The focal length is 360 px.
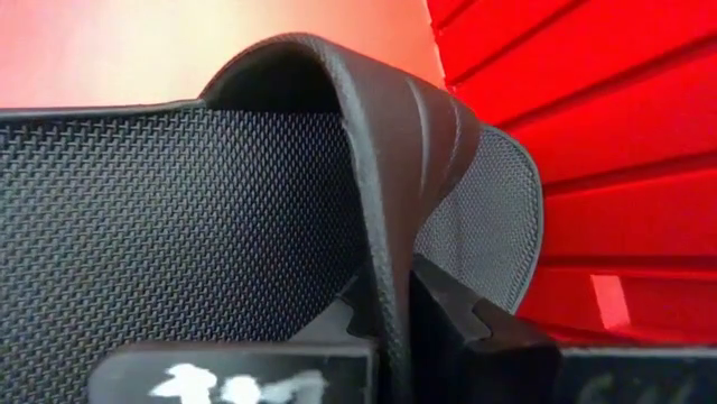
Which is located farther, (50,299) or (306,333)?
(50,299)

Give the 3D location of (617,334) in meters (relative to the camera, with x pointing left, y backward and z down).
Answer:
(-0.103, -0.144, 0.052)

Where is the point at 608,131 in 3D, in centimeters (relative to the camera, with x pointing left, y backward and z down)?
(-9.4, -13.7, -2.8)

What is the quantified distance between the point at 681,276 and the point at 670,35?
0.263 feet

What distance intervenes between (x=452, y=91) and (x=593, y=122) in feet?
0.263

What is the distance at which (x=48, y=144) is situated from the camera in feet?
0.316

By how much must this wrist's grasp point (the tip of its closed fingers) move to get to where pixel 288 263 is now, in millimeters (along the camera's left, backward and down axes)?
(35, -12, 1)

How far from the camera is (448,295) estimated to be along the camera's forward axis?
7.5cm

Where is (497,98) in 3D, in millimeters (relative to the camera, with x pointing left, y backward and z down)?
(-68, -178, -52)

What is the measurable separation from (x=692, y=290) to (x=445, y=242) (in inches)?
3.30

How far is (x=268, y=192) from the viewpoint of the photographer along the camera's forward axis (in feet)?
0.390

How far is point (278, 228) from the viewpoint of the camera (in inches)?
4.74

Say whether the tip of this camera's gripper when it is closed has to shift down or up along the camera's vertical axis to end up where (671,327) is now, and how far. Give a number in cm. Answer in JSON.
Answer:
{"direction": "down", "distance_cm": 2.6}

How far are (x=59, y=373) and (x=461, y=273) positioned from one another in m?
0.135

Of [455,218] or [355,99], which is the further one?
[455,218]

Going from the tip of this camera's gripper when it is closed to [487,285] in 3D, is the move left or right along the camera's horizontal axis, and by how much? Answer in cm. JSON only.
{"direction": "right", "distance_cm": 4.3}

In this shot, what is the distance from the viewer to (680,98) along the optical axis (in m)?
0.117

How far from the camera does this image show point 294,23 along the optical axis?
6.83 inches

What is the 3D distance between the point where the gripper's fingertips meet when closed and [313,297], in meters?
0.034

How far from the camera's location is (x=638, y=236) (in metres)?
0.132

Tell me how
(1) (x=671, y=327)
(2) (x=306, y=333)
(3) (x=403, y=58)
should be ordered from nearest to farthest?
(2) (x=306, y=333), (1) (x=671, y=327), (3) (x=403, y=58)

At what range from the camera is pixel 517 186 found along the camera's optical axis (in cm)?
15.7

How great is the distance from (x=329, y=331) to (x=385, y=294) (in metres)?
0.012

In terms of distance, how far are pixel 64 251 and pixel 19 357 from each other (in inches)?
1.12

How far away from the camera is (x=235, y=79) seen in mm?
103

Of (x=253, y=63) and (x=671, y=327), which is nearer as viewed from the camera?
(x=253, y=63)

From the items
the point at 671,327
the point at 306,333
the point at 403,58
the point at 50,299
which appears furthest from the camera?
the point at 403,58
